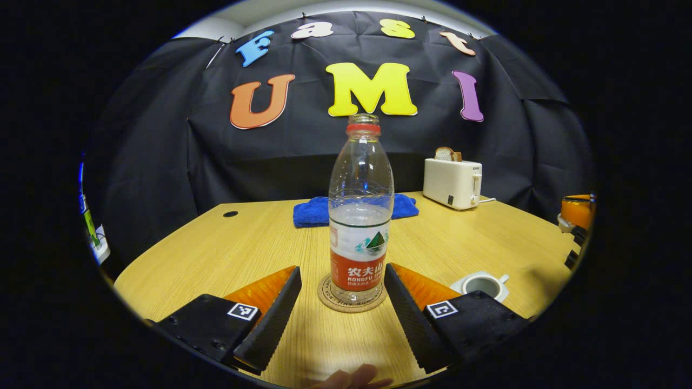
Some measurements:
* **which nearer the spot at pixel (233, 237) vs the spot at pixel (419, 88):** spot at pixel (233, 237)
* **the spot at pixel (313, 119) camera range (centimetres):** 56
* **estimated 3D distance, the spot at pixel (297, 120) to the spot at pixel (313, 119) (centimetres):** 6
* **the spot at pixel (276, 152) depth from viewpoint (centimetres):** 57
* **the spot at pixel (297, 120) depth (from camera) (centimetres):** 55
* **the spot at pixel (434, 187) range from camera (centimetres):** 55
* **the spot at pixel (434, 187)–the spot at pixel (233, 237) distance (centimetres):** 62
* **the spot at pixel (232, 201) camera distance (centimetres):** 63
